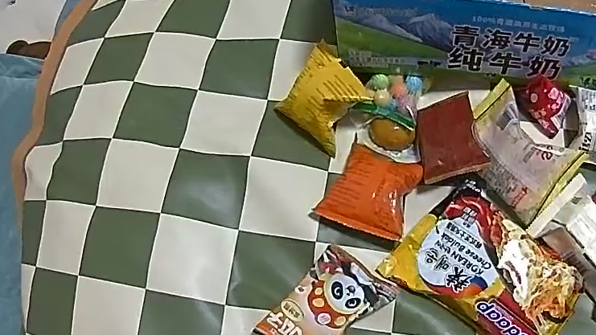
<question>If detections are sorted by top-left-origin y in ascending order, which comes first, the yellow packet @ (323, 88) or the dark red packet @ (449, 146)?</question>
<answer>The yellow packet</answer>
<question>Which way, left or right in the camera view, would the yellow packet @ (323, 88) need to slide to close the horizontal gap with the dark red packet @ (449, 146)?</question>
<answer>Right</answer>
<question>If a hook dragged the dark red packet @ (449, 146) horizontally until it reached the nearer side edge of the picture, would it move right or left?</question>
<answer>Right</answer>
